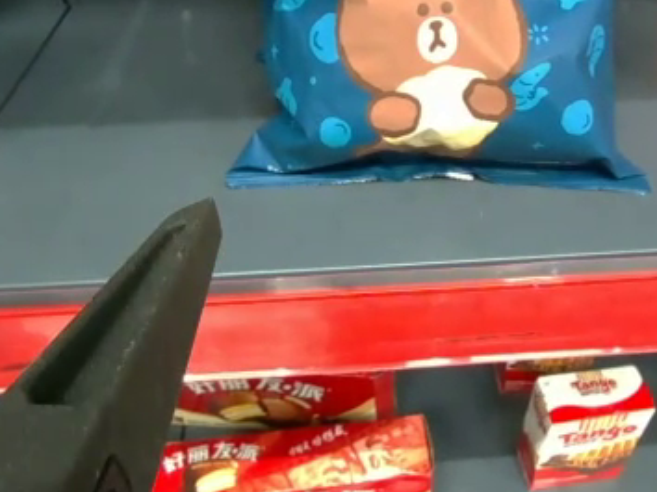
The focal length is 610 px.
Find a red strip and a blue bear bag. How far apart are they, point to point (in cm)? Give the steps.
Red strip: pixel (401, 325), depth ≈ 26.6 cm
Blue bear bag: pixel (438, 6), depth ≈ 24.8 cm
Gap across the image ≈ 13.3 cm
Depth gap = 26.6 - 24.8 = 1.8 cm
Straight-line distance = √(gap across the image² + depth gap²) = √(13.3² + 1.8²) = 13.4 cm
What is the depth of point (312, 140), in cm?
27.4
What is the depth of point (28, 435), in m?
0.071
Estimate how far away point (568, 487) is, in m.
0.589
